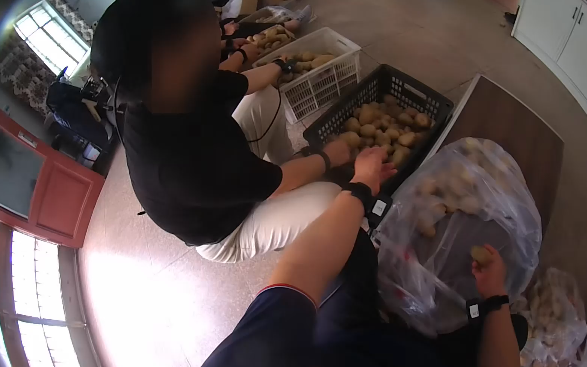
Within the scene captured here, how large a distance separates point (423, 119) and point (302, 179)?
60.5cm

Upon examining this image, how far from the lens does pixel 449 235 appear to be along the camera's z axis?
1.809 ft

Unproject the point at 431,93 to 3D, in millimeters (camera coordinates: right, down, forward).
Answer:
(540, -373, 757)

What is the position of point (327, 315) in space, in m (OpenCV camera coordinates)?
(0.063, 0.264, 0.405)

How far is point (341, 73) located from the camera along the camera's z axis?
108.7 centimetres

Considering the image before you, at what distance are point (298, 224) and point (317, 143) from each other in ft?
1.381

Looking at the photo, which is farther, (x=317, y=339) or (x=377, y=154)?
(x=377, y=154)

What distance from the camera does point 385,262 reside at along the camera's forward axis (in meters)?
0.539

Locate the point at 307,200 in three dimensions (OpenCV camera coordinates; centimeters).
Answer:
(3.6, 4.1, 57.3)

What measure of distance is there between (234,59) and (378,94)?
685mm

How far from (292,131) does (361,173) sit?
2.692 feet

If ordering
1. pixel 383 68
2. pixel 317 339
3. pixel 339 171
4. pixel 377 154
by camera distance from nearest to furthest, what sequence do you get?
pixel 317 339, pixel 377 154, pixel 339 171, pixel 383 68

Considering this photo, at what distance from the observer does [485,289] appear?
0.352m

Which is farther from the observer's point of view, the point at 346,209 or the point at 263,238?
the point at 263,238

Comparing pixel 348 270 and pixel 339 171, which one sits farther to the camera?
pixel 339 171

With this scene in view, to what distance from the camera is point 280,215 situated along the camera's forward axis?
1.898 feet

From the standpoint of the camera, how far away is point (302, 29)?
5.369ft

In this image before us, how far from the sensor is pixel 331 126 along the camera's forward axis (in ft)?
2.931

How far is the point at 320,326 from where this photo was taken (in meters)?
0.393

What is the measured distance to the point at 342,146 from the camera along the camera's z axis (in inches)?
28.27

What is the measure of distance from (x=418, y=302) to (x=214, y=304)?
3.229ft

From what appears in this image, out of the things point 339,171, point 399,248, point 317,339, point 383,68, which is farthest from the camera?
point 383,68

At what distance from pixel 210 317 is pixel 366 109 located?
122.9 centimetres
